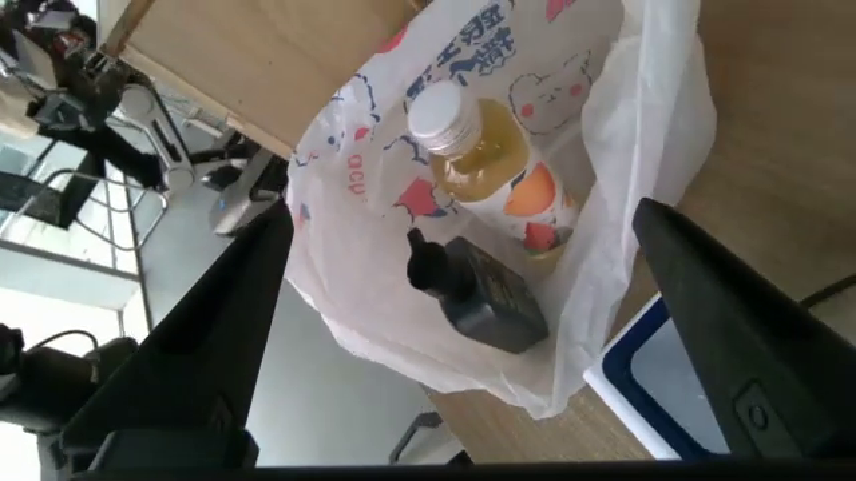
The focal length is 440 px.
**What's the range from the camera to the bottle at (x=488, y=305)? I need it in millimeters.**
272 mm

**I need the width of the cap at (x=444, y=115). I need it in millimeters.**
44 mm

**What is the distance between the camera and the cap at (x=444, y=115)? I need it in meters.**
0.25 m

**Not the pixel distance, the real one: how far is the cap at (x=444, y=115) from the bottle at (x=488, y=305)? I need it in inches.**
5 in

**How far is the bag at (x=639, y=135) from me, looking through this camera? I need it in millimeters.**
253 mm

